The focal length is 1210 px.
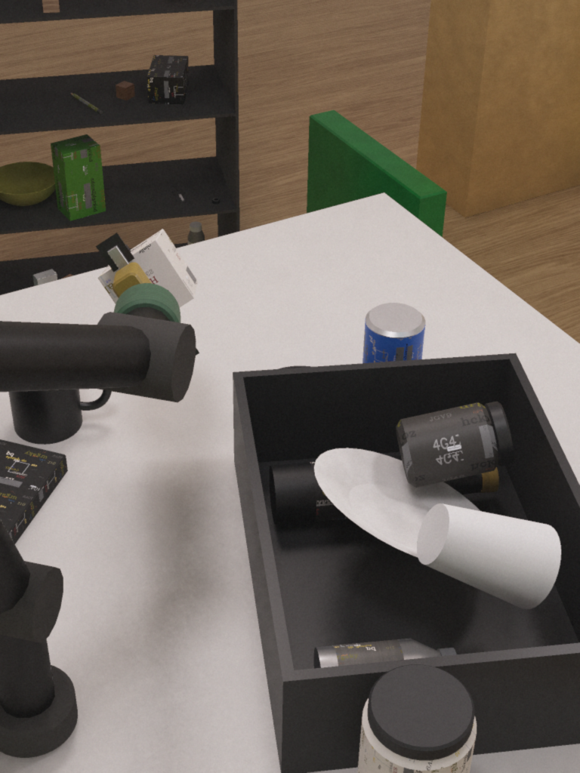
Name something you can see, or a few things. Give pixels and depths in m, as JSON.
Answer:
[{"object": "cup", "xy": [492, 552], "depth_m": 1.004}]

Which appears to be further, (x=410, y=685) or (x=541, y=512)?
(x=541, y=512)

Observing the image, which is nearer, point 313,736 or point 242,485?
point 313,736

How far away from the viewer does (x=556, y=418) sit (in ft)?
4.533

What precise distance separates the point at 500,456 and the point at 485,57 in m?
2.059

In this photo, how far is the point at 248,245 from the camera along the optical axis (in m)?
1.676

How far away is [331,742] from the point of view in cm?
98.2

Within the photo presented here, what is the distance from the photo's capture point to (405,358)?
131.8cm

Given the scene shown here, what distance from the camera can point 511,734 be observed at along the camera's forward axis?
1009 millimetres

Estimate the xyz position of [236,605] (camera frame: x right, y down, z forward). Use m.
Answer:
(-0.051, 0.208, 1.147)

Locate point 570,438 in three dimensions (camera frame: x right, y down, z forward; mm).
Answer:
(314, 59, 1353)

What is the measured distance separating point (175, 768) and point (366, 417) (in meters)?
0.441

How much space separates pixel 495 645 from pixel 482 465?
6.66 inches

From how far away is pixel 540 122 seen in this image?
3.214 m

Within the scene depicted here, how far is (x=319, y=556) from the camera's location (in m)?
1.197

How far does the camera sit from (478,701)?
975 mm

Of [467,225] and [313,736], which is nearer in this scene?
[313,736]

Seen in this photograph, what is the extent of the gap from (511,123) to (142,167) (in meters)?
0.976
